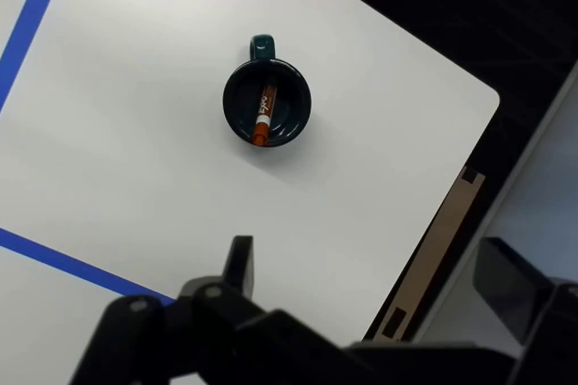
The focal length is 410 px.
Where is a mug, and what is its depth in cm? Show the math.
Pixel: (234, 102)
Opposite edges: (239, 66), (295, 137)
Apparent size = sqrt((295 - 239)^2 + (137 - 66)^2) = 90 px
True size: about 10.4 cm
Distance = focal length * true size / apparent size = 410 * 10.4 / 90 = 47.4 cm
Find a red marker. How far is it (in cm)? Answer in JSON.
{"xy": [264, 110], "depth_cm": 50.0}
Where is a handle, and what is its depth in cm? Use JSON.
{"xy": [262, 47], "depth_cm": 48.5}
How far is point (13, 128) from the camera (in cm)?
53.1
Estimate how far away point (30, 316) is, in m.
0.59
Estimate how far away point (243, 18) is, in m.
0.55
